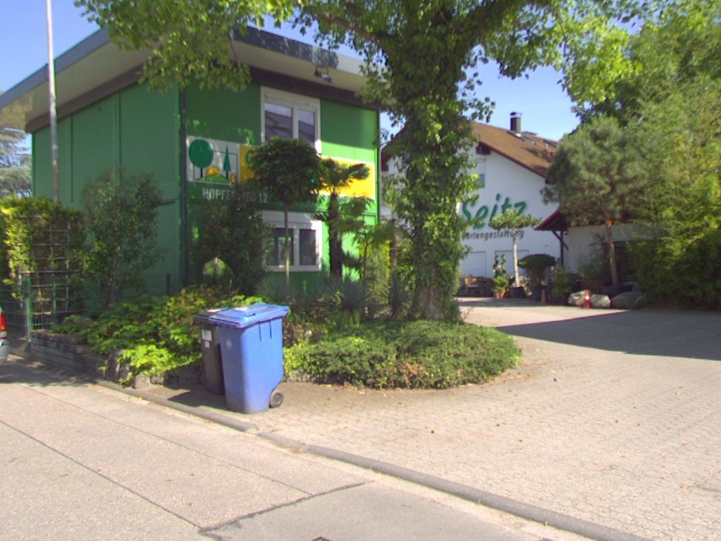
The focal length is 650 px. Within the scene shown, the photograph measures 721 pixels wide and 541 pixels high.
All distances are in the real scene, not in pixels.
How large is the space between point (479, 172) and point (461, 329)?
7.34ft

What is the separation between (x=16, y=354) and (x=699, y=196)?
17.8m

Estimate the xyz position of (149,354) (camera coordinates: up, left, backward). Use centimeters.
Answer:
(-118, 307, -943)

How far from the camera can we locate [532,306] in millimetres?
24573

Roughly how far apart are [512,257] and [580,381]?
23.6 meters

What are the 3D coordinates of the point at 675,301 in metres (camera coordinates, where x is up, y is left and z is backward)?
(-0.87, -9.19, -19.45)

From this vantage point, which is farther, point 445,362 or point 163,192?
point 163,192

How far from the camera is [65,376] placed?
9.96 m

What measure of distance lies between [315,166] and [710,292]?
472 inches

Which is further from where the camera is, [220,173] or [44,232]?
[220,173]

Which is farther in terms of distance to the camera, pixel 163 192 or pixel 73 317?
pixel 163 192

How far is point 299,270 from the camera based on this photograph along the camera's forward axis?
15657 millimetres

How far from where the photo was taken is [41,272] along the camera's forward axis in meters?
11.9

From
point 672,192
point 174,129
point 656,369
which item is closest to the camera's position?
point 656,369

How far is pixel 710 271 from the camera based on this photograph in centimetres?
1840

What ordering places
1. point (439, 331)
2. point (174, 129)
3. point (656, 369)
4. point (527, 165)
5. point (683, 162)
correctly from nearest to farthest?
point (439, 331)
point (656, 369)
point (174, 129)
point (683, 162)
point (527, 165)

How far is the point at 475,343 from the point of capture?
8824 mm

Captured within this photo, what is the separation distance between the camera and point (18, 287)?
11619mm

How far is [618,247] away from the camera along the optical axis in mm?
21888

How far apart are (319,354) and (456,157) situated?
3.36 m

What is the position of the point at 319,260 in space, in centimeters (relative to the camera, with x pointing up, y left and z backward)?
(23, 102, -1609)

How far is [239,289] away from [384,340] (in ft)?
14.5

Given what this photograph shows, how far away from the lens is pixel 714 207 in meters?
18.5
